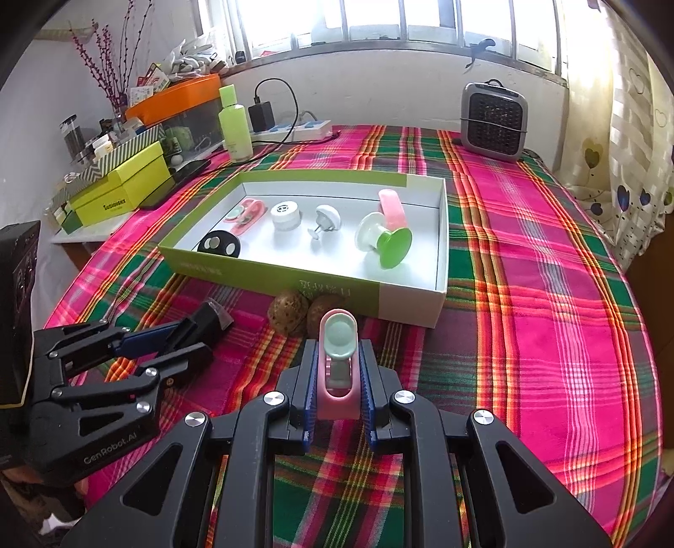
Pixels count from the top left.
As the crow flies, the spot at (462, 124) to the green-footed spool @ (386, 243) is 0.350 m.
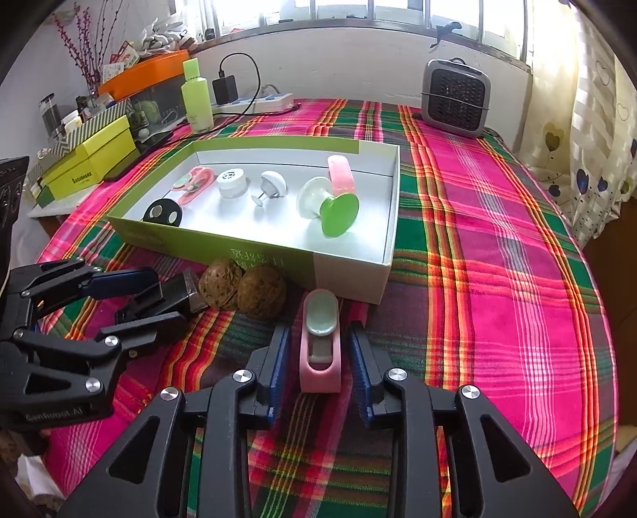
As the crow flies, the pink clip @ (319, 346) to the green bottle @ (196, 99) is 0.458 m.
